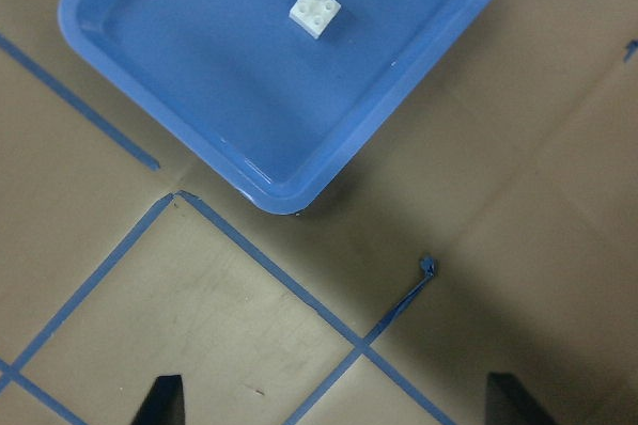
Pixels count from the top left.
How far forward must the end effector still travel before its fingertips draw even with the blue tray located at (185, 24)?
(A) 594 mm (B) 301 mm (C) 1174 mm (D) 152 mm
B

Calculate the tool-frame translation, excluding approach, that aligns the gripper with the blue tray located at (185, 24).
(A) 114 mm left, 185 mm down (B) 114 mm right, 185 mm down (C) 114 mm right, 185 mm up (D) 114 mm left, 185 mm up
D

